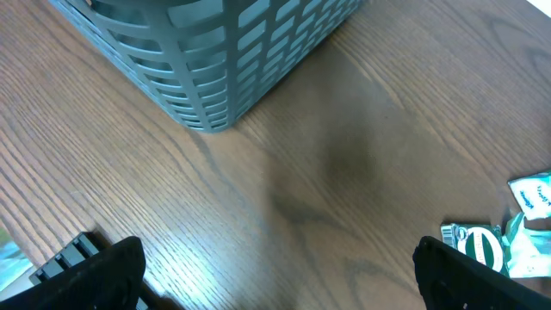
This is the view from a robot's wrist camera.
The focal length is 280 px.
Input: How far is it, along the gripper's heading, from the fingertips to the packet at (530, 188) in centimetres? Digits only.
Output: 23.2
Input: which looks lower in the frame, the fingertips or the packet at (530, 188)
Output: the fingertips
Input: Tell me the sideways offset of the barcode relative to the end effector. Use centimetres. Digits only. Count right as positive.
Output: 20.6
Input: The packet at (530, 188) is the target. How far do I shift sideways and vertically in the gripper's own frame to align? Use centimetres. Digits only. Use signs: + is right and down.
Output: (32.7, 12.2)
